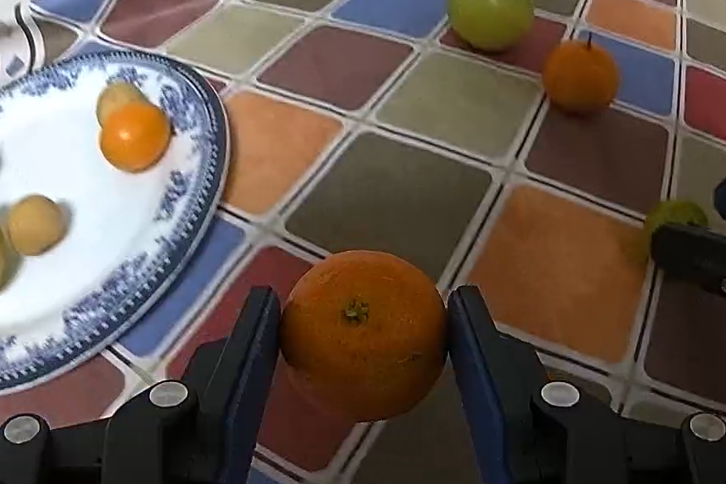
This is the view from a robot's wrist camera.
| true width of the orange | 4 cm |
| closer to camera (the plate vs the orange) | the orange |
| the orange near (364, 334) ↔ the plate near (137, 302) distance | 10 cm |
